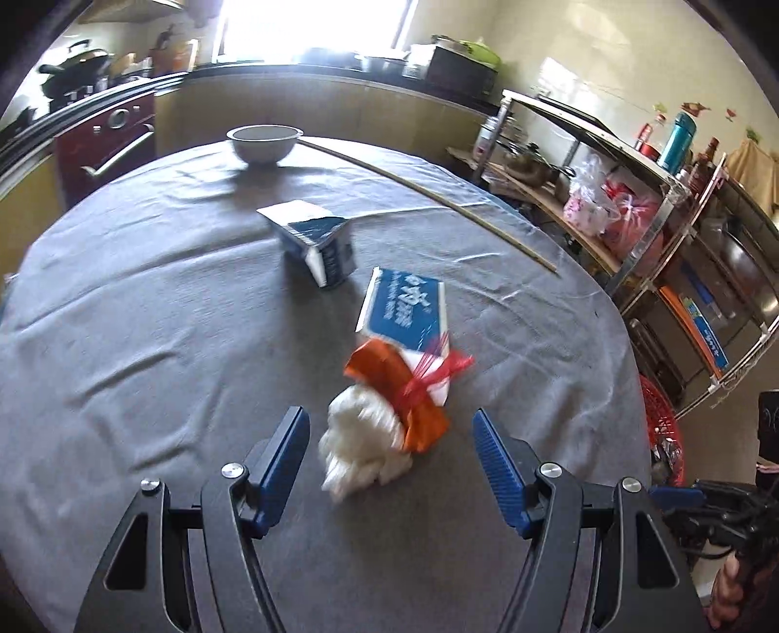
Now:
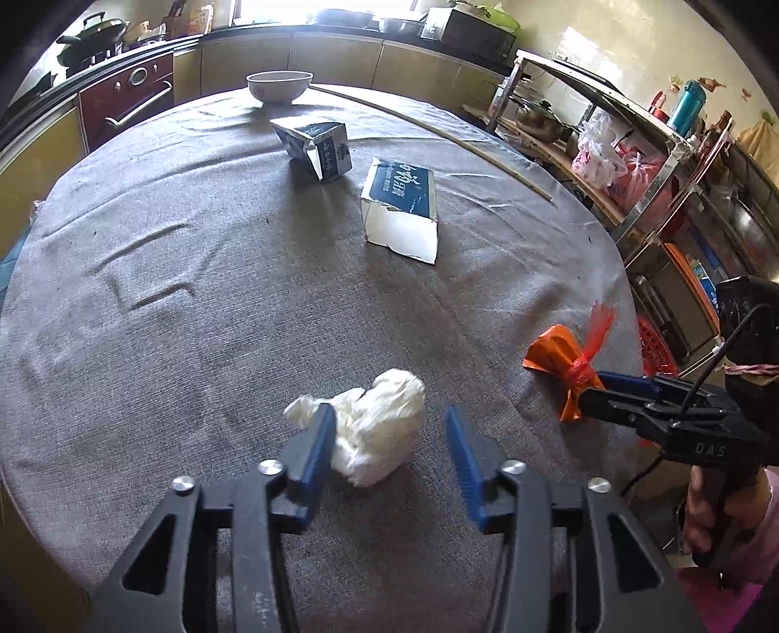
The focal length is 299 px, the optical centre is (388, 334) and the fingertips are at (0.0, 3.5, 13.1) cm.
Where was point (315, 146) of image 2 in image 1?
[318, 252]
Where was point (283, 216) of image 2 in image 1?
[285, 343]
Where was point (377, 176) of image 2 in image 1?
[378, 297]
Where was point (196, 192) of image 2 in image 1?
[181, 300]
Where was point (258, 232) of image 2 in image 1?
[260, 371]
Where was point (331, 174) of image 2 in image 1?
[335, 280]
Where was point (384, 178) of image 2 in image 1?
[387, 299]
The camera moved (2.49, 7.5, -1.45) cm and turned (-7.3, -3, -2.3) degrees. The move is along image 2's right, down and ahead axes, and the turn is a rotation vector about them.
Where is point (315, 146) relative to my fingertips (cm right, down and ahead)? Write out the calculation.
In image 1: (318, 252)
Lens distortion: too large to triangulate
Estimated depth ≈ 21.5 cm
Right of the camera ≈ -6.3 cm
Down from the camera ≈ -16.2 cm
Offset = (right, down, depth) − fingertips = (-6.3, -16.2, 21.5) − (0.0, 3.5, 13.1) = (-6.3, -19.7, 8.4) cm
Between the fingers? no
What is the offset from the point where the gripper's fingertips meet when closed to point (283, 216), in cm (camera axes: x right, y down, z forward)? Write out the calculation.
In image 1: (285, 343)
Lens distortion: too large to triangulate
Estimated depth ≈ 21.9 cm
Right of the camera ≈ -8.6 cm
Down from the camera ≈ -9.6 cm
Offset = (right, down, depth) − fingertips = (-8.6, -9.6, 21.9) − (0.0, 3.5, 13.1) = (-8.6, -13.1, 8.8) cm
Between the fingers? no
